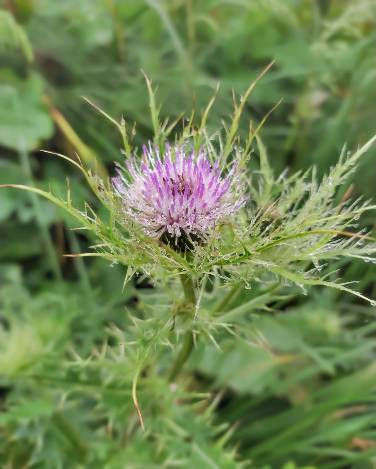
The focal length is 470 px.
> Camera distance of the flower stem @ (188, 333)? [centimeters]
Around 14.0 centimeters.
> Which one is more distant from the lens: the green stem @ (40, 216) or the spot at pixel (37, 31)?
That's the spot at pixel (37, 31).
> Depth estimate for the spot at pixel (342, 86), please. [centimeters]
Close to 26.1 centimeters.
> Depth to the spot at pixel (312, 86), please. [centimeters]
Depth: 25.5 centimeters.
> Check whether the distance from the camera to the spot at pixel (138, 34) exceeds 10 centimeters. Return a boolean.
true
